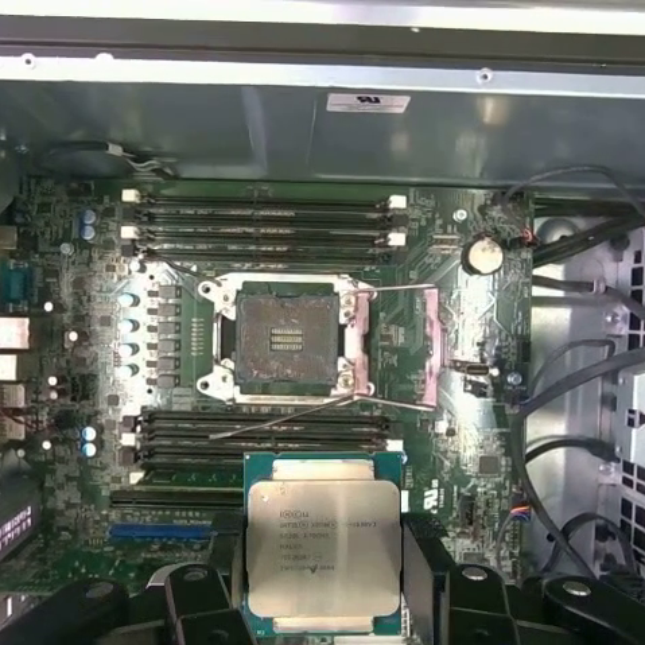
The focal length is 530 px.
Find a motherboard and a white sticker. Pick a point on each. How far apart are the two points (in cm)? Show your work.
Motherboard: at (181, 329), depth: about 31.2 cm
White sticker: at (391, 104), depth: about 20.0 cm
Offset across the image: about 13.3 cm
Depth offset = 31.2 - 20.0 = 11.2 cm
Total distance = sqrt(offset across the image^2 + depth offset^2) = sqrt(13.3^2 + 11.2^2) = 17.4 cm
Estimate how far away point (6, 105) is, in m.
0.21
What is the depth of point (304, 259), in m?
0.31
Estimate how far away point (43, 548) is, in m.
0.29
